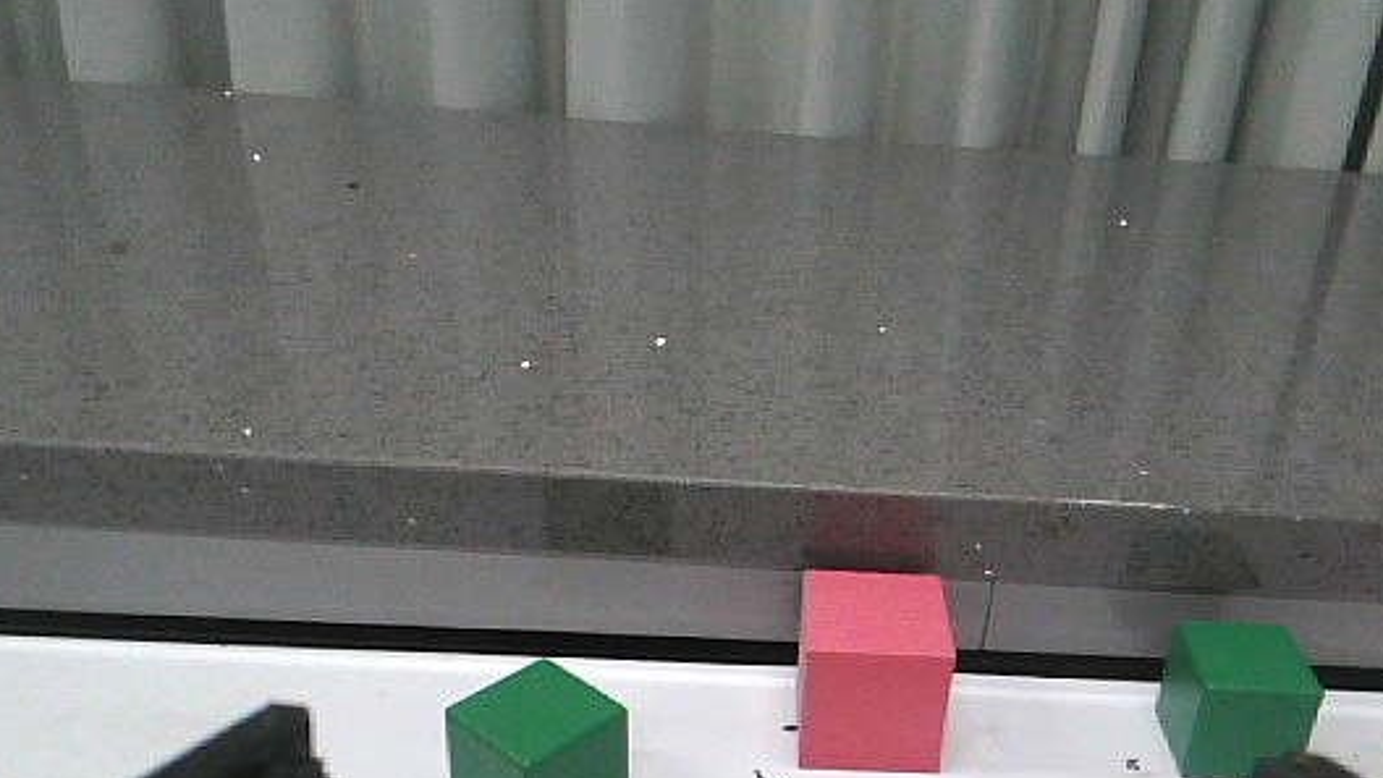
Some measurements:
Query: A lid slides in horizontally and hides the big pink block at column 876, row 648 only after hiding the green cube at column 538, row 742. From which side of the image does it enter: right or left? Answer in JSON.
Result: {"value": "left"}
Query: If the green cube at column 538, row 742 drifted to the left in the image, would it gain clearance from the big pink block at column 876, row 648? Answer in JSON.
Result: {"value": "yes"}
